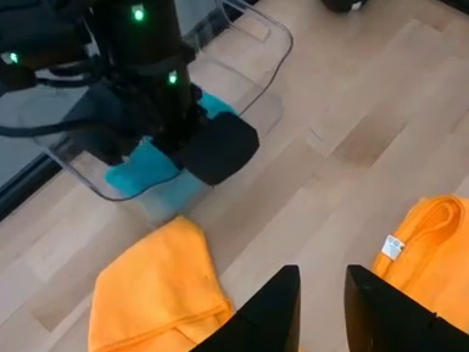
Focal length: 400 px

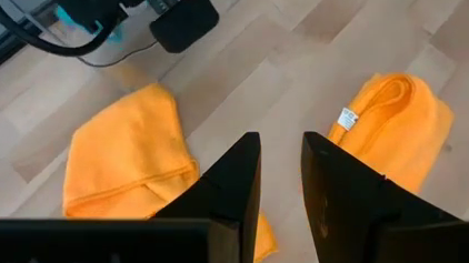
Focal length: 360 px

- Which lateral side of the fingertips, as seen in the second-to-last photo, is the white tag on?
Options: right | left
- right
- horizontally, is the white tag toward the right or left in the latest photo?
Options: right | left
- right
